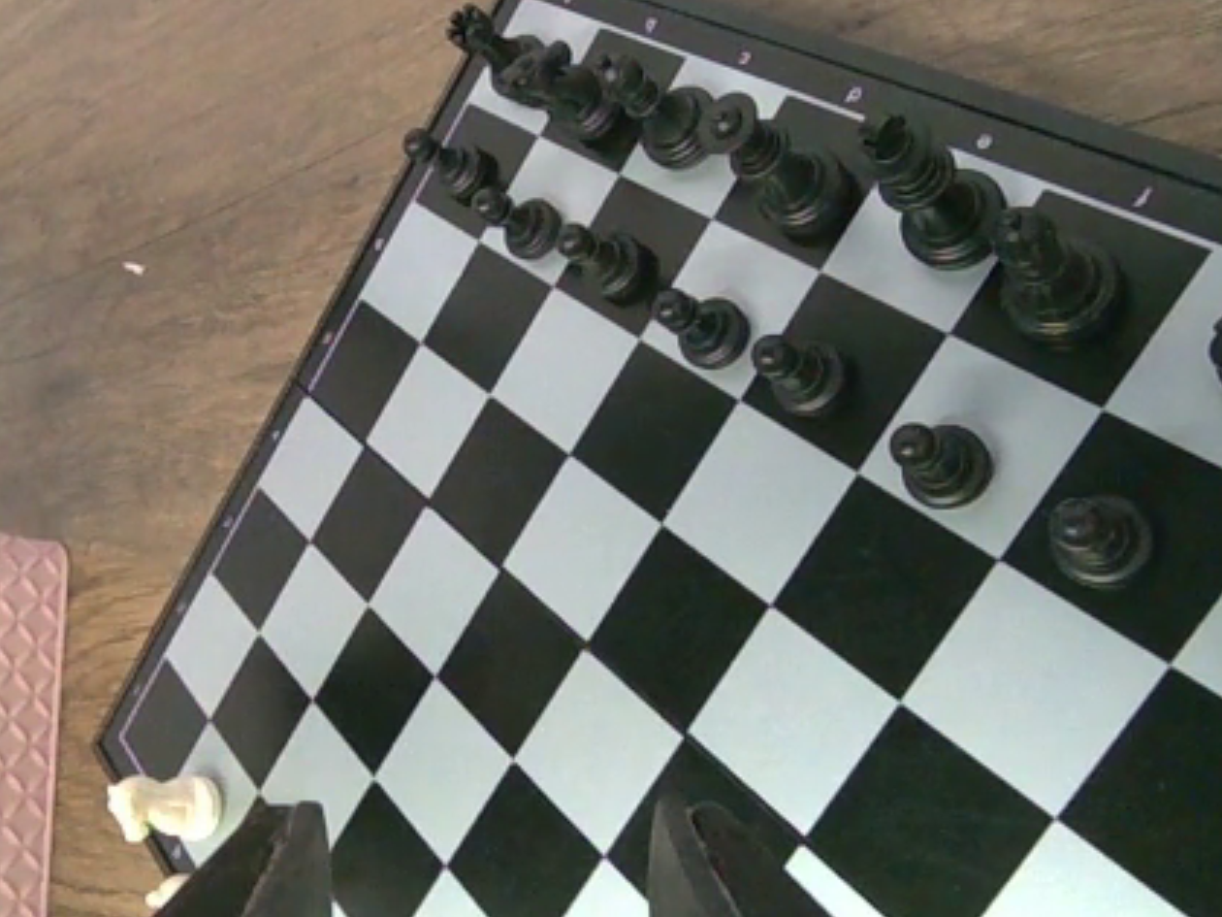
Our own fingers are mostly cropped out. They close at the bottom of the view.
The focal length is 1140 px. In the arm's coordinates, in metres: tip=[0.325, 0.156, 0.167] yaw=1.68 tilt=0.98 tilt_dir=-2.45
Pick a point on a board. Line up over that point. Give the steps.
Board: at (528, 572)
Spot straight below the gripper: (989, 860)
Error right in the image ≈ -0.097 m
Error up in the image ≈ 0.064 m
Image right, in the arm's axes = (cos(yaw), sin(yaw)) = (cos(1.68), sin(1.68)) = (-0.109, 0.994)
Image up, in the arm's axes = (-sin(yaw), cos(yaw)) = (-0.994, -0.109)
Move = error right * image right + error up * image up = -0.097 * (-0.109, 0.994) + 0.064 * (-0.994, -0.109) = (-0.053, -0.103) m
Target = tip + move = (0.325, 0.156) + (-0.053, -0.103) = (0.272, 0.053) m
Length of the move = sqrt((-0.053)^2 + (-0.103)^2) = 0.116 m
Lined up before the move (within 0.02 m)? 0.116 >= 0.02, so no
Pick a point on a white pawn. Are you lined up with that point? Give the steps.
White pawn: at (178, 810)
Spot straight below the gripper: (989, 860)
Error right in the image ≈ -0.211 m
Error up in the image ≈ 0.011 m
Image right, in the arm's axes = (cos(yaw), sin(yaw)) = (cos(1.68), sin(1.68)) = (-0.109, 0.994)
Image up, in the arm's axes = (-sin(yaw), cos(yaw)) = (-0.994, -0.109)
Move = error right * image right + error up * image up = -0.211 * (-0.109, 0.994) + 0.011 * (-0.994, -0.109) = (0.012, -0.211) m
Target = tip + move = (0.325, 0.156) + (0.012, -0.211) = (0.337, -0.055) m
Length of the move = sqrt(0.012^2 + (-0.211)^2) = 0.211 m
Lined up (within 0.02 m)? 0.211 >= 0.02, so no
